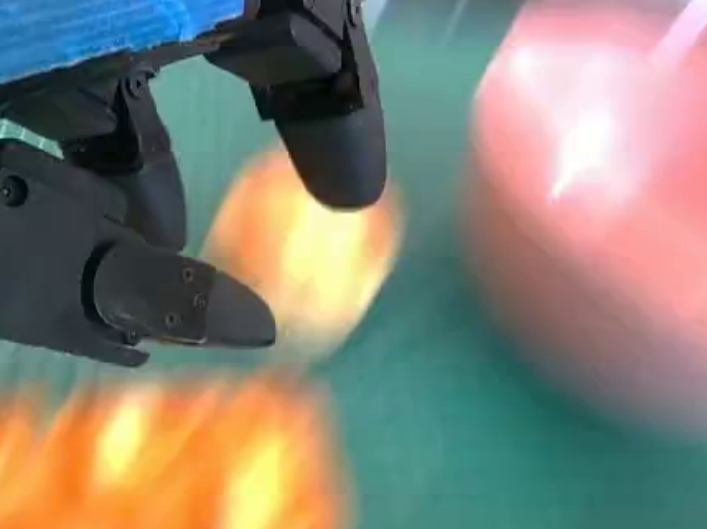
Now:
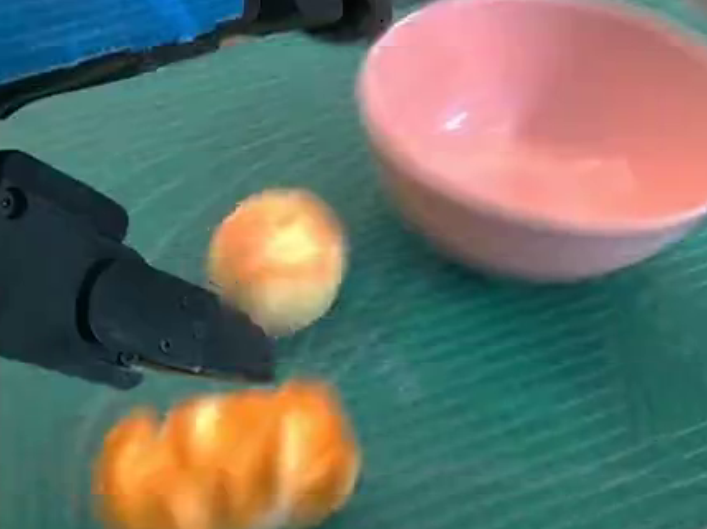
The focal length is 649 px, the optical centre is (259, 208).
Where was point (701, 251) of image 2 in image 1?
out of view
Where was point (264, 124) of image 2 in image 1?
hidden
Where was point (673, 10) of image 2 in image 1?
out of view
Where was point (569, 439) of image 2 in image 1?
out of view
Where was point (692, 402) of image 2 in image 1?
out of view
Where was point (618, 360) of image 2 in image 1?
out of view
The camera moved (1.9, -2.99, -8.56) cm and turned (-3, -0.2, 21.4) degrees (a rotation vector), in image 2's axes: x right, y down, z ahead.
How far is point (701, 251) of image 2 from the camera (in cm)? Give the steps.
Match in image 1: out of view, so can't triangulate
Depth ≈ 38.9 cm
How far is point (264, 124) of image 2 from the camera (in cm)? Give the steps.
Match in image 1: hidden, so can't triangulate
Depth ≈ 49.4 cm
